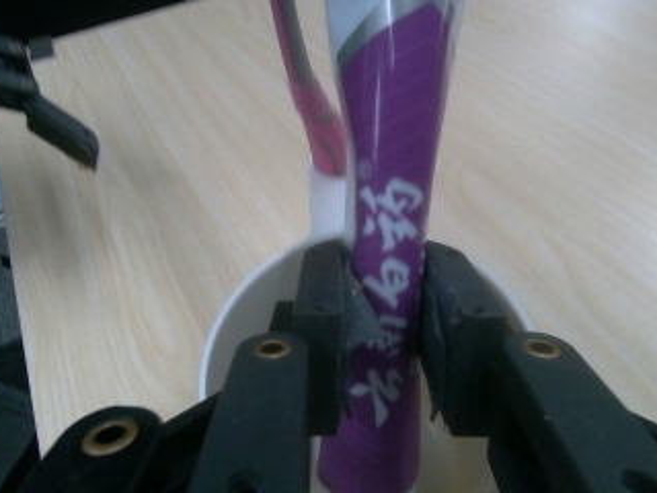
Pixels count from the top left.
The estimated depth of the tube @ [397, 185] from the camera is 8.1 cm.
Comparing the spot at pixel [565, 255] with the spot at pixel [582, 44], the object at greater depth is the spot at pixel [582, 44].
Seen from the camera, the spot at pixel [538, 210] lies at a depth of 25.4 cm.
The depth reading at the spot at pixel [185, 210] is 27.4 cm.
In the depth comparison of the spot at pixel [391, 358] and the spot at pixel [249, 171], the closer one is the spot at pixel [391, 358].
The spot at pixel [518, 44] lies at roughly 37.7 cm from the camera.
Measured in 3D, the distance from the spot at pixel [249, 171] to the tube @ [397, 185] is 22.5 cm.
